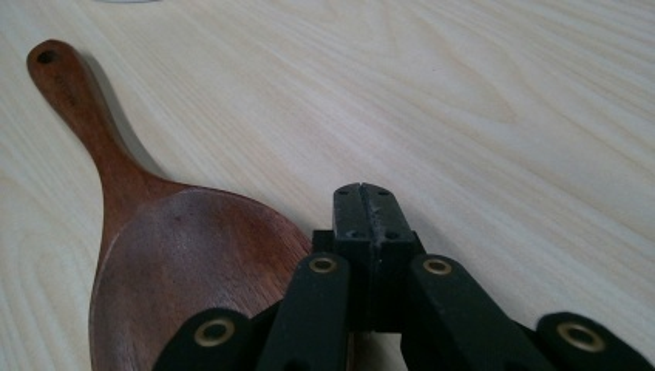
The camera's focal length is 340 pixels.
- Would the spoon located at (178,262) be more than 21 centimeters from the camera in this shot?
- no
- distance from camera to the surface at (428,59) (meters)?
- It's 0.143 meters away.
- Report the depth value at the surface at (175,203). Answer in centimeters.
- It's 10.2 centimeters away.
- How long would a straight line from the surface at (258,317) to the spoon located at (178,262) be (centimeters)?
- Just about 4.1 centimeters.
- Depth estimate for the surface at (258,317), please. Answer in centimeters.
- About 6.4 centimeters.
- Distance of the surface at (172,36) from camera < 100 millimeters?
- no
